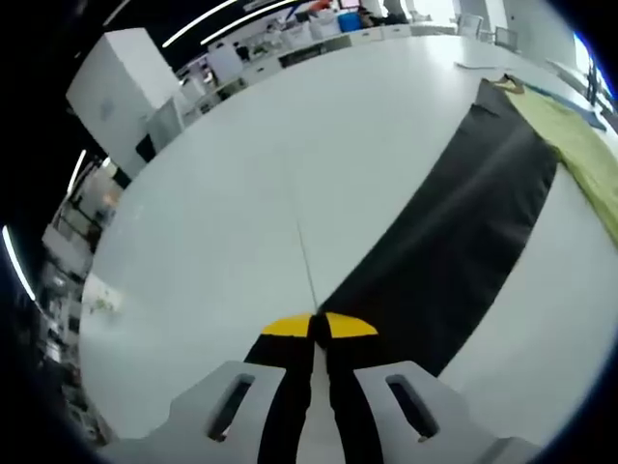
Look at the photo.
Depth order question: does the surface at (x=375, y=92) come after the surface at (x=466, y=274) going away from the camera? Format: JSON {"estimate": true}
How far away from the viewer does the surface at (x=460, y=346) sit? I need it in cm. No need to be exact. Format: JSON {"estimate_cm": 8}
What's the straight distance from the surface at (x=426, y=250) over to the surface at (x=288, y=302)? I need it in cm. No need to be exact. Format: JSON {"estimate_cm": 10}
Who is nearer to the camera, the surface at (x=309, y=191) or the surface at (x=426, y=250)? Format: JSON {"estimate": "surface at (x=426, y=250)"}
